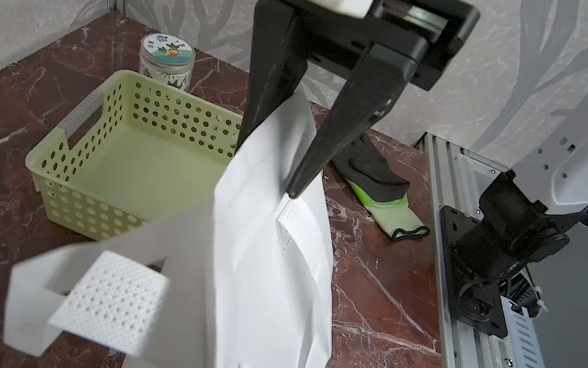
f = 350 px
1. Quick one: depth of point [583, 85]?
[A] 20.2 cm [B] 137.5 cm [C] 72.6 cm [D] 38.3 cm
C
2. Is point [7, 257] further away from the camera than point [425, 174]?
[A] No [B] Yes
A
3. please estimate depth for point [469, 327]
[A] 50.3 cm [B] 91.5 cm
A
